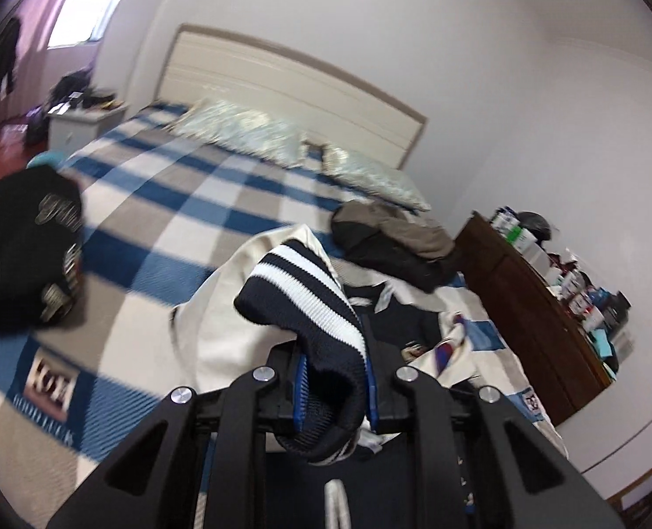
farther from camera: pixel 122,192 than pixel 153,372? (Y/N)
Y.
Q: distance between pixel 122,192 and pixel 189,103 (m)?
1.074
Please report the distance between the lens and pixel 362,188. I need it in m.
1.390
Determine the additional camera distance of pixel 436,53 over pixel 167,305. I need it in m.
0.839
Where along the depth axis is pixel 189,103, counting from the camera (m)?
1.274
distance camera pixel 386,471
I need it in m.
0.329
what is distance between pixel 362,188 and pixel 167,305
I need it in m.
1.176
